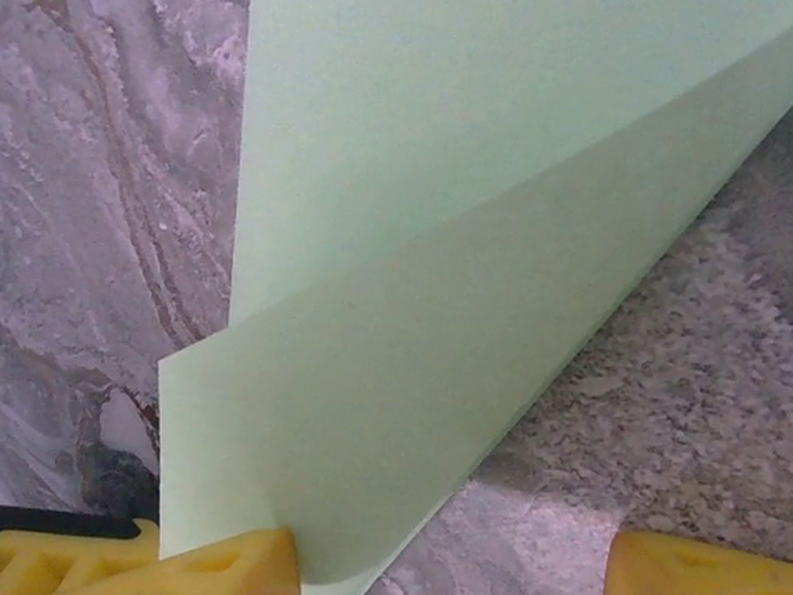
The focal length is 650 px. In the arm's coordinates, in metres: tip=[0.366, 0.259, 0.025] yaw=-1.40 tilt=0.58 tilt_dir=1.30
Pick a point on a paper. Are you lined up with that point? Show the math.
Paper: pixel (498, 102)
Going straight down, the gripper lands at: (495, 524)
Gap right in the image ≈ 0.004 m
Gap up in the image ≈ 0.062 m
Image right, in the arm's axes = (cos(yaw), sin(yaw)) = (cos(-1.40), sin(-1.40)) = (0.170, -0.985)
Image up, in the arm's axes = (-sin(yaw), cos(yaw)) = (0.985, 0.170)
Move = gap right * image right + gap up * image up = 0.004 * (0.170, -0.985) + 0.062 * (0.985, 0.170) = (0.062, 0.007) m
Goal = tip + move = (0.366, 0.259) + (0.062, 0.007) = (0.428, 0.266) m
Distance to move = sqrt(0.062^2 + 0.007^2) = 0.062 m
Lined up (within 0.02 m)? 0.062 >= 0.02, so no
